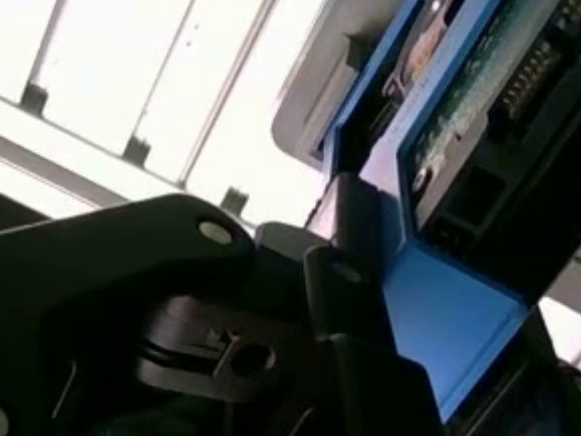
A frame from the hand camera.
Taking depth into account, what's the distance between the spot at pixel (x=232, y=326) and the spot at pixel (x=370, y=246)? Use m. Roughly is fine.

0.03

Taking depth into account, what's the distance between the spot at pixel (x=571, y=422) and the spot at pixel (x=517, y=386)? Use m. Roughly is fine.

0.02

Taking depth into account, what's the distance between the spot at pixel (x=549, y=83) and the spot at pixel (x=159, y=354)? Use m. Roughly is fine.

0.07

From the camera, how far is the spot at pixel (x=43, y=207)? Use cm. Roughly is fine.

32

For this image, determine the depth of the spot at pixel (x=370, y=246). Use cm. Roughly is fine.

13

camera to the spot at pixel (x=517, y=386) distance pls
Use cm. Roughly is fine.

12

